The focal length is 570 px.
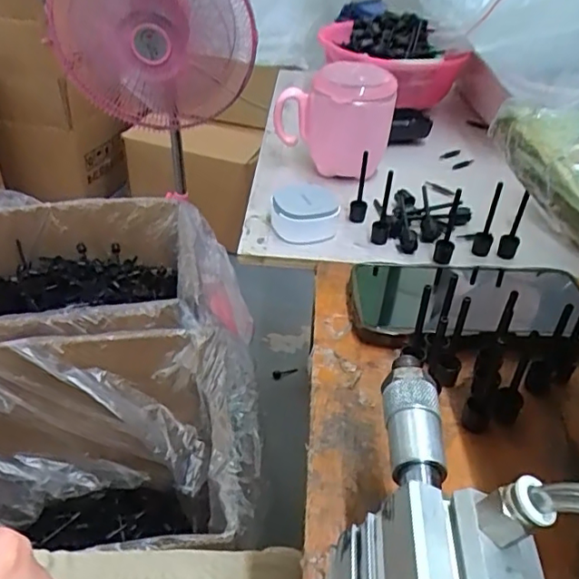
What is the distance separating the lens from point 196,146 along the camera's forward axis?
5.107 ft

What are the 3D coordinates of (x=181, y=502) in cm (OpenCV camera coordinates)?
(-14.6, 28.7, 76.4)

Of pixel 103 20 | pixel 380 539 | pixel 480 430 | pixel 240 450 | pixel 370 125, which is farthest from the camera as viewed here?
pixel 103 20

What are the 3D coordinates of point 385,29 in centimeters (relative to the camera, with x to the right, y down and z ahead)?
(11.4, -30.9, 67.4)

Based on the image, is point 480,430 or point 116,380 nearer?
point 480,430

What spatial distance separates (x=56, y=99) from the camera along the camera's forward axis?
5.420 ft

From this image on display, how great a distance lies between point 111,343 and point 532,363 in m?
0.559

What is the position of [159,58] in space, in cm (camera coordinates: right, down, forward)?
(-21.4, -38.0, 93.4)

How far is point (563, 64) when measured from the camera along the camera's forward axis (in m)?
0.508

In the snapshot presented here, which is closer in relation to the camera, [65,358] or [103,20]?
[65,358]

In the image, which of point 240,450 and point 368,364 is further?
point 240,450

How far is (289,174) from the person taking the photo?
555 millimetres

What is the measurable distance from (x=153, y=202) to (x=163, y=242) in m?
0.076

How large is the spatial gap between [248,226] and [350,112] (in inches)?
5.44

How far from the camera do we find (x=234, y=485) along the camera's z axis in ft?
1.881

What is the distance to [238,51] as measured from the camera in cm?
101.4

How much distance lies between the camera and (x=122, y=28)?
37.87 inches

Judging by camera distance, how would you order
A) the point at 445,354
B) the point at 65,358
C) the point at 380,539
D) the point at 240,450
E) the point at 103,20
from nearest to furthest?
the point at 380,539 → the point at 445,354 → the point at 240,450 → the point at 65,358 → the point at 103,20

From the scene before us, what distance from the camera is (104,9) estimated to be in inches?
39.22

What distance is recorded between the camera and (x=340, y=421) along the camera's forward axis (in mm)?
322

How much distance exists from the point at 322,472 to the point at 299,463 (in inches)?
38.11

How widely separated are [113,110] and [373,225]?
74.7 centimetres

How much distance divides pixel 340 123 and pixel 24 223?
2.378 feet
